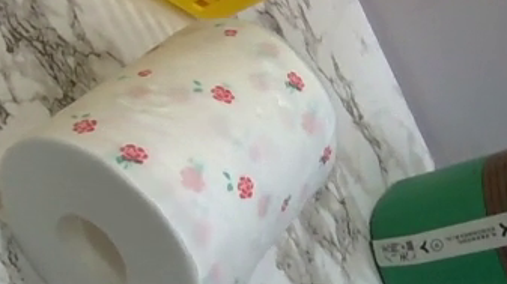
If a wiper moved rightward across the whole photo, which would it pass later, the white paper towel roll at pixel (148, 199) or the green roll at pixel (488, 233)?
The green roll.

Which horizontal direction in the camera image points from the green roll at pixel (488, 233) toward the white paper towel roll at pixel (148, 199): right or left?
Left.

By the rule that equal-sized things look smaller with distance, which of two equal-sized objects at these positions would seem smallest, the green roll at pixel (488, 233) or the white paper towel roll at pixel (148, 199)?
The green roll.

